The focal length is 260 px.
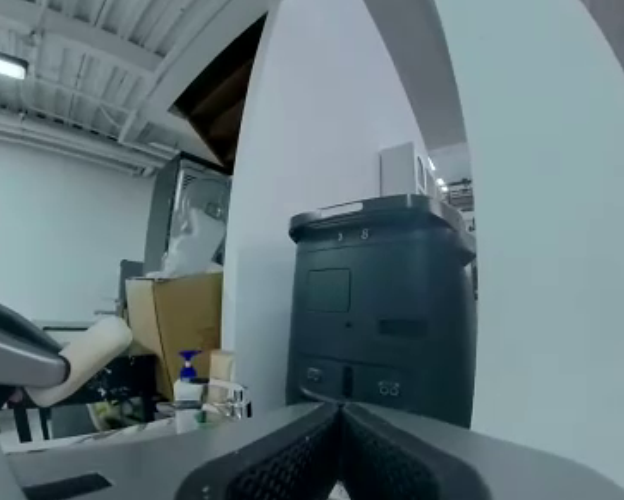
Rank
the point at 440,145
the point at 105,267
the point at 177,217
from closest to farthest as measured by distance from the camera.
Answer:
the point at 177,217, the point at 105,267, the point at 440,145

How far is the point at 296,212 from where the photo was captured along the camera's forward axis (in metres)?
1.176

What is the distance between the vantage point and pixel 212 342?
3.093ft

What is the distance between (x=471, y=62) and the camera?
0.872 feet

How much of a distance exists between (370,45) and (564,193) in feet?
8.964

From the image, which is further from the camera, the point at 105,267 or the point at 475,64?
the point at 105,267

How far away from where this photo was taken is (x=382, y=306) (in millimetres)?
637

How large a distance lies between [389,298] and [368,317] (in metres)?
0.075

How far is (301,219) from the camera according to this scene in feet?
2.622

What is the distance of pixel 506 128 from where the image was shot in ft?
0.766

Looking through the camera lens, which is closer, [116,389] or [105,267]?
[116,389]

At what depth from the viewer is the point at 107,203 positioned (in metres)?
2.995

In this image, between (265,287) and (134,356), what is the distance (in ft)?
1.760

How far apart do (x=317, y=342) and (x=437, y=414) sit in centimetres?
39.1

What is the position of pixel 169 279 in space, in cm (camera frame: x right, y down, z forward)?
(-49.9, 9.4, 85.8)

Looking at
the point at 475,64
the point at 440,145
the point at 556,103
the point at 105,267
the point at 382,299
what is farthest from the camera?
the point at 440,145

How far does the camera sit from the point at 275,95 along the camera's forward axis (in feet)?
3.701

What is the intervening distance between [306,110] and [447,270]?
1.104 meters

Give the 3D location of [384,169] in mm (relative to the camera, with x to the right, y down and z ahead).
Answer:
(546, -632, 1935)

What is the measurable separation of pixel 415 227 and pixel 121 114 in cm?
344.6

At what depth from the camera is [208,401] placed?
0.416 meters

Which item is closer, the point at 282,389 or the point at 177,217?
the point at 282,389

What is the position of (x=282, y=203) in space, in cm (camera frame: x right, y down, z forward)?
(-12.6, -19.9, 111.6)
